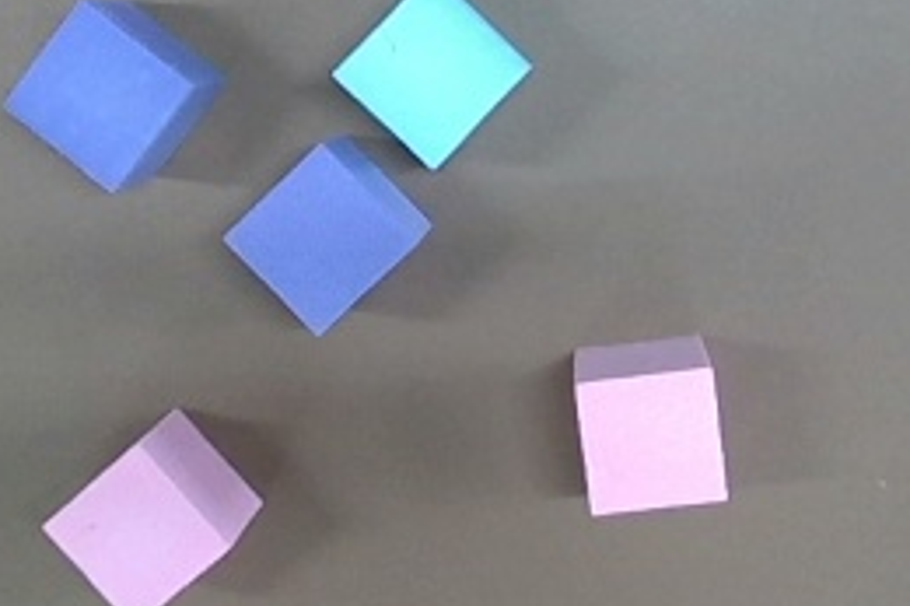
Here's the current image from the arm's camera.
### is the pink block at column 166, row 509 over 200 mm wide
no

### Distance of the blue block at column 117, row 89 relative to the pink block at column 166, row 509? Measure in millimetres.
185 mm

